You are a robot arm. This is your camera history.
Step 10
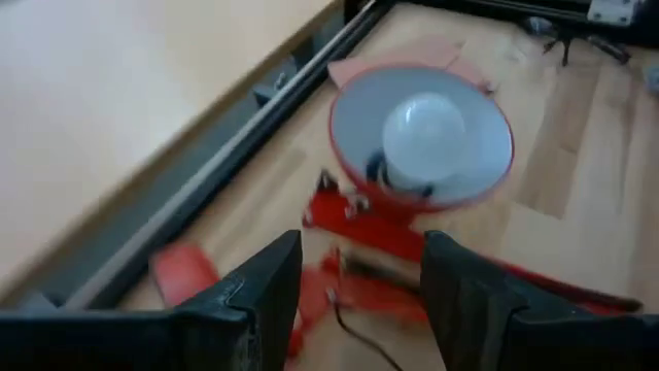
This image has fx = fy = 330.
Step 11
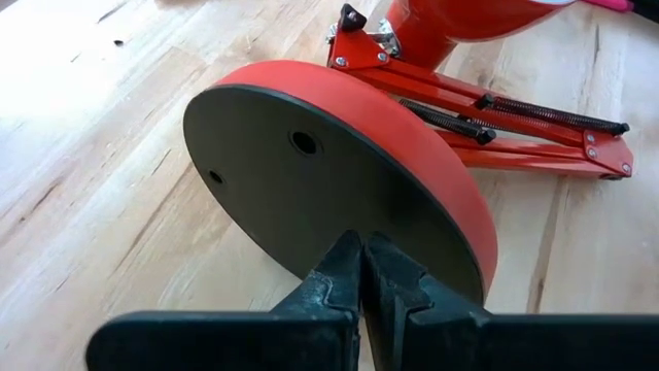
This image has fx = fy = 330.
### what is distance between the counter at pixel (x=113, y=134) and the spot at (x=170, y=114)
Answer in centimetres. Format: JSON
{"value_cm": 4.0}

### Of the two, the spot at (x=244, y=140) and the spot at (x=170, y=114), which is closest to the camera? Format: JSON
{"value": "spot at (x=244, y=140)"}

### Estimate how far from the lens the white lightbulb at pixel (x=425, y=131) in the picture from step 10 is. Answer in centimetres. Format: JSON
{"value_cm": 21.4}

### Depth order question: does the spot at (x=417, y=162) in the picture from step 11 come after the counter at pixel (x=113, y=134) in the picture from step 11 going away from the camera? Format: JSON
{"value": false}

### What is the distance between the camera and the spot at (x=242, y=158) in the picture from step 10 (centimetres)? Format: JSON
{"value_cm": 38.1}

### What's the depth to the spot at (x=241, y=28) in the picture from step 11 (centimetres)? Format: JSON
{"value_cm": 29.3}

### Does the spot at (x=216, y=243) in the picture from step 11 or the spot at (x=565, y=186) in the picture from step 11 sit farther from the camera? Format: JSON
{"value": "spot at (x=565, y=186) in the picture from step 11"}

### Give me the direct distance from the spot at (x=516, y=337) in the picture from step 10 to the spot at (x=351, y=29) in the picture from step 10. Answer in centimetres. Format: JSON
{"value_cm": 53.3}

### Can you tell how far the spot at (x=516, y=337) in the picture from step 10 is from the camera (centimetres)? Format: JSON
{"value_cm": 5.6}

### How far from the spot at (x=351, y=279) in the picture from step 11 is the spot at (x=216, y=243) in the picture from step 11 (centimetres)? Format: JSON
{"value_cm": 16.7}

